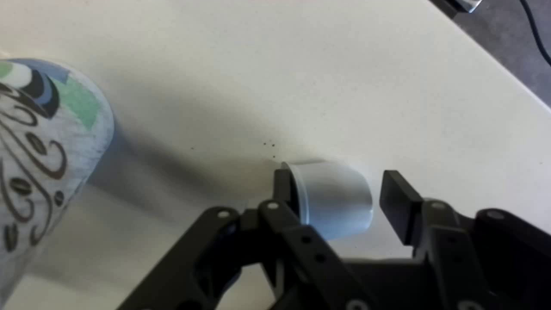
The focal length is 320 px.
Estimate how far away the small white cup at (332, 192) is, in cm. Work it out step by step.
Real size ≈ 4.3 cm
Opposite edges: (326, 161), (342, 237)
Apparent size = √((342 - 326)² + (237 - 161)²) = 78 px
Depth = focal length × real size / apparent size = 320 × 4.3 / 78 = 17.6 cm
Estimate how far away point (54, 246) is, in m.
0.204
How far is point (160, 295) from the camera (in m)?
0.080
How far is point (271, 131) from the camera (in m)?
0.181
